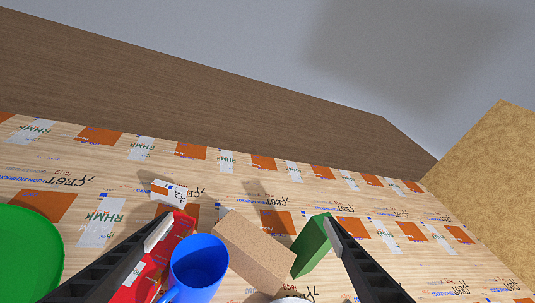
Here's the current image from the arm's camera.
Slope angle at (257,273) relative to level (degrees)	90
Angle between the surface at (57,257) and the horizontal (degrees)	34
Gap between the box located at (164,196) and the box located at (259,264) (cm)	8.8
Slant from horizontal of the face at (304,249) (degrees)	90
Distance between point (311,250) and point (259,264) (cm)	8.5
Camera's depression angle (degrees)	32
